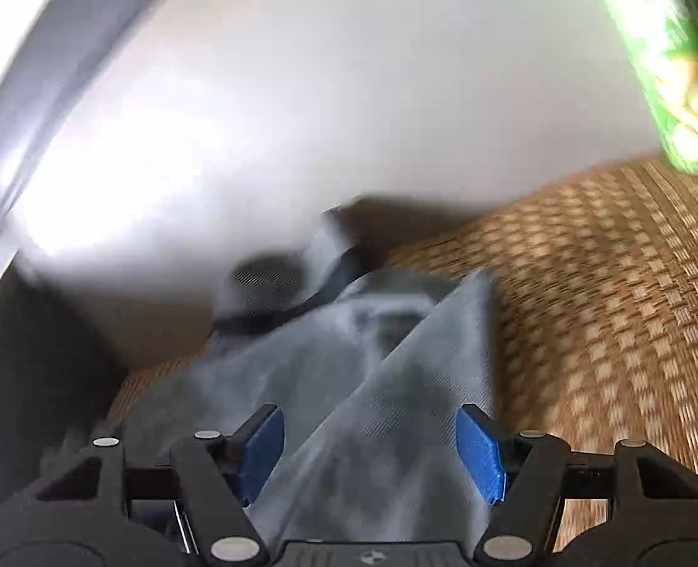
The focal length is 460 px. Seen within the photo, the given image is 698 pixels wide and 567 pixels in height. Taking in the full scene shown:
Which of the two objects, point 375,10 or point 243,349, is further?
point 243,349

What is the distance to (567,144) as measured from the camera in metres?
0.33

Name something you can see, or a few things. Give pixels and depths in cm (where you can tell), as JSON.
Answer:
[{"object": "woven mat", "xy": [671, 335]}, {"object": "green tube", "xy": [664, 37], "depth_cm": 21.2}]

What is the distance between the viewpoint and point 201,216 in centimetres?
46.3

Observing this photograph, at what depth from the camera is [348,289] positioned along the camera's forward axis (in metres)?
0.39

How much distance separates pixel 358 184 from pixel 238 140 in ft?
0.38

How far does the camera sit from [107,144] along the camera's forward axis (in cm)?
43.1

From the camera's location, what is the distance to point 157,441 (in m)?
0.44

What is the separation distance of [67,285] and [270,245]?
373 mm

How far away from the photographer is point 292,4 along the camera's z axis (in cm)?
30.9

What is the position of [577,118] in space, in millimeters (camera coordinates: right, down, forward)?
(176, -132, 315)

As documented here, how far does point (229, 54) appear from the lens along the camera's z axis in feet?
1.14

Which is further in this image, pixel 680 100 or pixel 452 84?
pixel 452 84

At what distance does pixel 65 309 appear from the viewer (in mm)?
629

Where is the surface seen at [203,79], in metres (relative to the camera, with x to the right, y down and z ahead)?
(-0.127, -0.179, 0.366)

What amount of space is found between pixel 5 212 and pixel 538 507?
0.73 meters

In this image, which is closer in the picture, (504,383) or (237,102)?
(504,383)

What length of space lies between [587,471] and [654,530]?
27 mm
